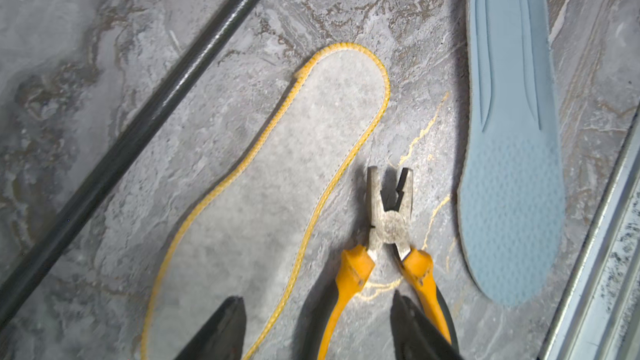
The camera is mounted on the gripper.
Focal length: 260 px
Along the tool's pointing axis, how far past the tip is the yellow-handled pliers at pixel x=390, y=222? Around 2.8 in.
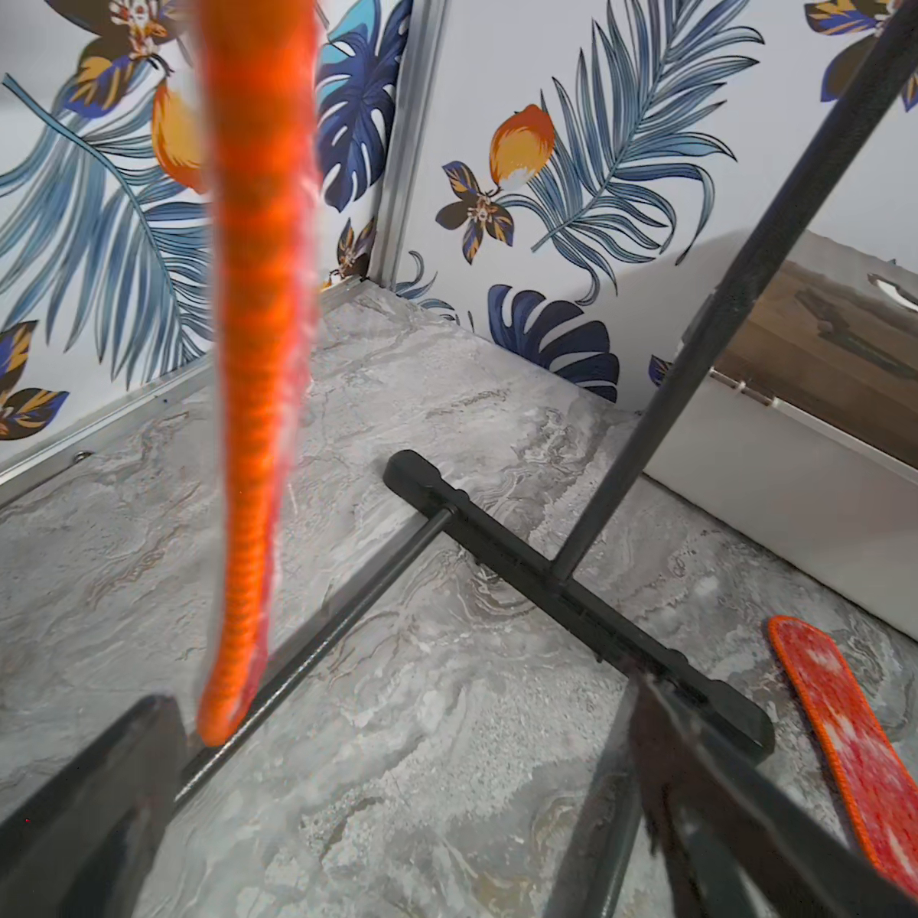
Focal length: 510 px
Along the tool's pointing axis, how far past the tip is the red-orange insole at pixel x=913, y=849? Around 4.3 in.
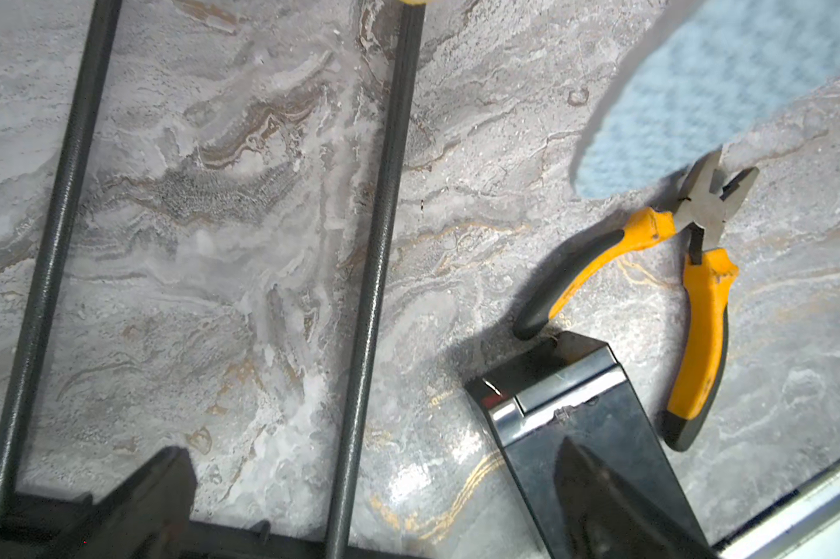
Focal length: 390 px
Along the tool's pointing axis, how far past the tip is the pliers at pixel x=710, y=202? Around 5.8 in.
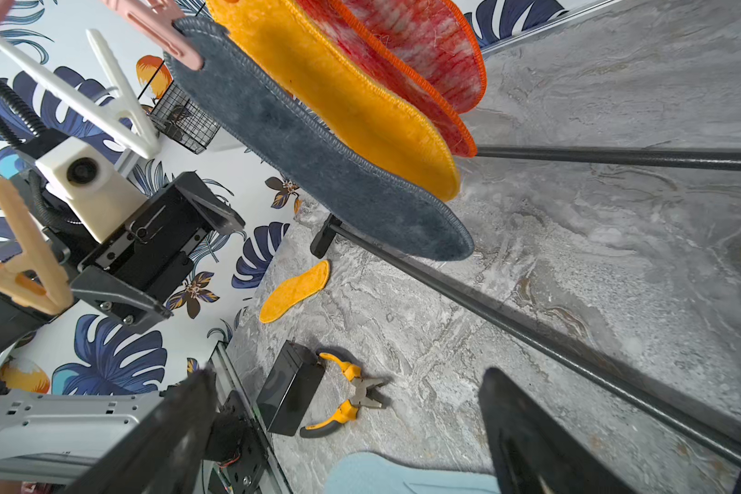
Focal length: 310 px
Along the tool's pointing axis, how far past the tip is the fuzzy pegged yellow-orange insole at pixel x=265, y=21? Around 6.0 in.
